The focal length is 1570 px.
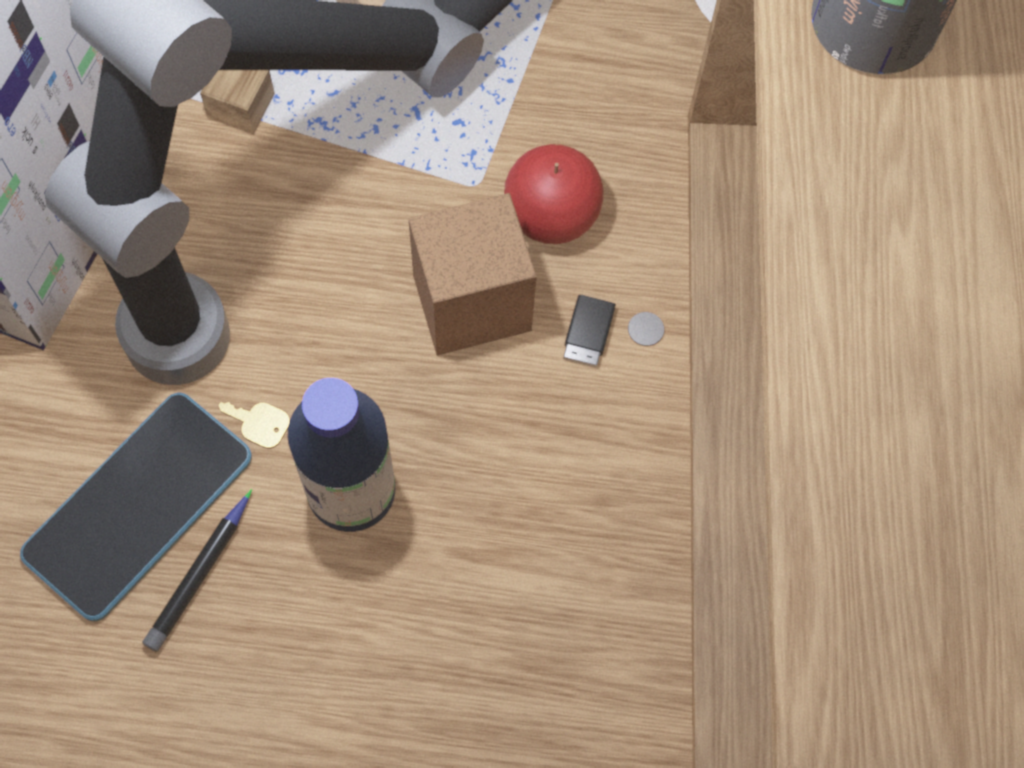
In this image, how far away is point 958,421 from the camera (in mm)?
731

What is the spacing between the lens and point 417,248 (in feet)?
3.172

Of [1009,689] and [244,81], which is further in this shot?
[244,81]

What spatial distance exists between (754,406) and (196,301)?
36.4 cm

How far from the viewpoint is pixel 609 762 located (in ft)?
3.102

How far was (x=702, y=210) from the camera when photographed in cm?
106.5

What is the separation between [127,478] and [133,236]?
0.704 feet

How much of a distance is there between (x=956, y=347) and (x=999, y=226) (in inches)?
2.75

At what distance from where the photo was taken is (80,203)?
32.98 inches

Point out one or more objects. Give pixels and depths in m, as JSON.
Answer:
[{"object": "cube", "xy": [238, 98], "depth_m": 1.060}, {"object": "phone", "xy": [135, 506], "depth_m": 0.987}]

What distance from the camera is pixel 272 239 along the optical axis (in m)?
1.064

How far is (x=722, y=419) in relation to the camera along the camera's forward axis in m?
1.012

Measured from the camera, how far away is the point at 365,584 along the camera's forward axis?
981 millimetres

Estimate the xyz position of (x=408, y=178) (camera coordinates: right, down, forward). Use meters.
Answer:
(-0.071, -0.142, 1.082)

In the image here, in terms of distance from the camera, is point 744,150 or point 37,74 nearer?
point 37,74

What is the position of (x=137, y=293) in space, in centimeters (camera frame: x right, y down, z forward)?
(-22.0, -5.3, 92.0)

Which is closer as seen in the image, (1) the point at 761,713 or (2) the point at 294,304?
(1) the point at 761,713

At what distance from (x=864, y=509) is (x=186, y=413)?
47.4cm
